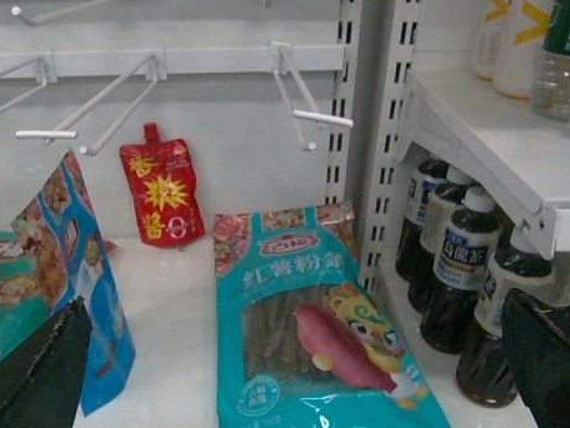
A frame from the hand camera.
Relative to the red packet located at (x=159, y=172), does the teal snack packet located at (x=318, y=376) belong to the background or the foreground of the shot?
the foreground
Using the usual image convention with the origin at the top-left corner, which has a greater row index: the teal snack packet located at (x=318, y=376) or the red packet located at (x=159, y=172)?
the teal snack packet
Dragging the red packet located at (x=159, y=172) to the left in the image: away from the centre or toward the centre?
away from the centre
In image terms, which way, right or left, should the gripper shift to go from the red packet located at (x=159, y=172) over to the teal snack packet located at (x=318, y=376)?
right
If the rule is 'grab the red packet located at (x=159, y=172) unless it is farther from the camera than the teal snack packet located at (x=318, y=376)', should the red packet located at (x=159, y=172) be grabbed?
no
